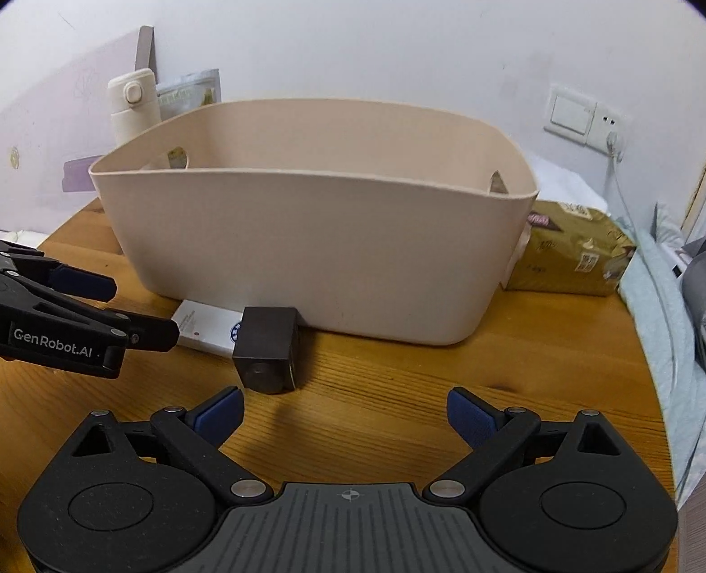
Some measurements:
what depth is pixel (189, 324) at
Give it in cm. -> 20.8 cm.
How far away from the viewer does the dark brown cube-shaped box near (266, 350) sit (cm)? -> 17.6 cm.
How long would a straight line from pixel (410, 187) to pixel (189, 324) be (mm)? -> 167 mm.
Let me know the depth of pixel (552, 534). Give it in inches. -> 1.5 in.
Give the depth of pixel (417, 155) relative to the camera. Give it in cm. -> 31.1 cm.
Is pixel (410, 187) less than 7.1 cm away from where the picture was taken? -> No.
